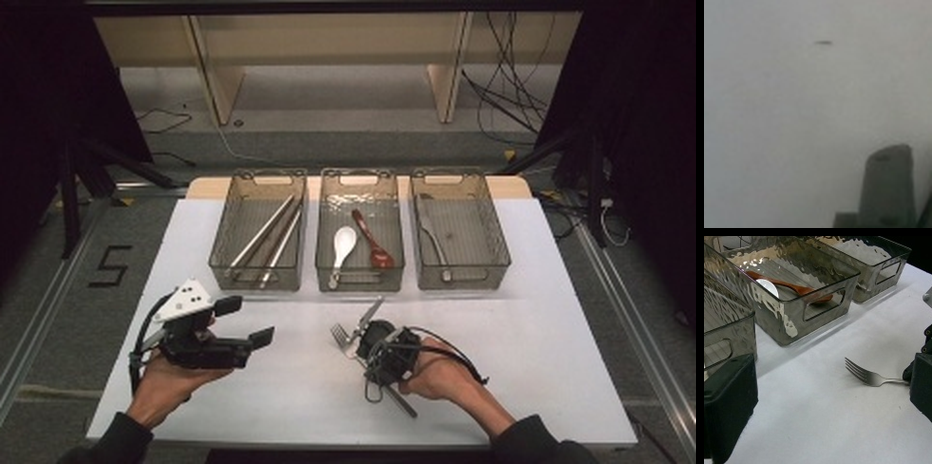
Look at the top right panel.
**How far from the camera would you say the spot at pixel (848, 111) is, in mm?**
Looks like 113mm.

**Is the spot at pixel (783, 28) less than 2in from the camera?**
nope

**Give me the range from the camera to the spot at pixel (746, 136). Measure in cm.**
Maybe 11.7cm.

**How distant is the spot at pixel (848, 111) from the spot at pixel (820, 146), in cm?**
Around 1.0cm, point to point.

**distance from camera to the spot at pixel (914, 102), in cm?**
Approximately 11.0cm.

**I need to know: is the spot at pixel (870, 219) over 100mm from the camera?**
nope

